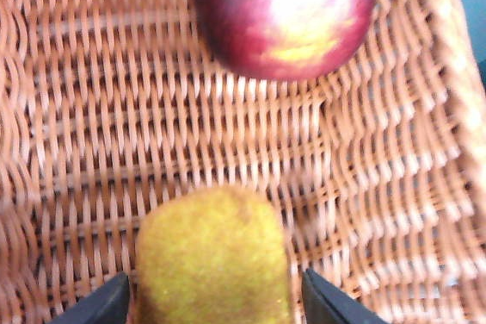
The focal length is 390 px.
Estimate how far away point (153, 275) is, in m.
0.116
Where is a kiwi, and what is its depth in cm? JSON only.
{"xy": [215, 290], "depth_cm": 11.4}
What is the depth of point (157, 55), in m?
0.172
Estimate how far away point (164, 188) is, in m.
0.165
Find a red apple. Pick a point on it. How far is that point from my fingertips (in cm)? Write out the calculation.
Where the fingertips would meet: at (220, 282), depth ≈ 12.3 cm
Red apple: at (285, 23), depth ≈ 13.2 cm
Ahead = object depth − fingertip depth = 13.2 − 12.3 = 0.9 cm
Right of the fingertips ≈ 2.2 cm
Down from the fingertips ≈ -8.5 cm
Total distance = √(ahead² + right² + down²) = √(0.9² + 2.2² + (-8.5)²) = 8.8 cm
